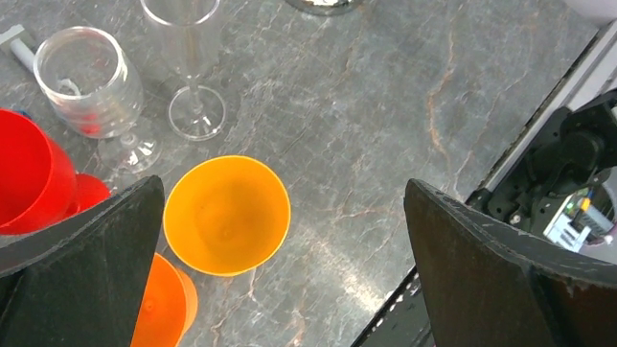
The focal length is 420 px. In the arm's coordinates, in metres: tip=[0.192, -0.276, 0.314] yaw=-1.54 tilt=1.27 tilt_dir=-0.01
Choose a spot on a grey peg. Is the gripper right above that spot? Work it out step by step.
Grey peg: at (13, 41)
Where the gripper would land: (257, 247)
Gap right in the image: about -0.265 m
Gap up in the image: about 0.227 m
Image right, in the arm's axes = (cos(yaw), sin(yaw)) = (cos(-1.54), sin(-1.54)) = (0.031, -1.000)
Image up, in the arm's axes = (-sin(yaw), cos(yaw)) = (1.000, 0.031)
Move = gap right * image right + gap up * image up = -0.265 * (0.031, -1.000) + 0.227 * (1.000, 0.031) = (0.219, 0.272) m
Target = tip + move = (0.192, -0.276) + (0.219, 0.272) = (0.411, -0.004) m
Distance to move = sqrt(0.219^2 + 0.272^2) = 0.349 m
Lined up (within 0.02 m)? 0.349 >= 0.02, so no
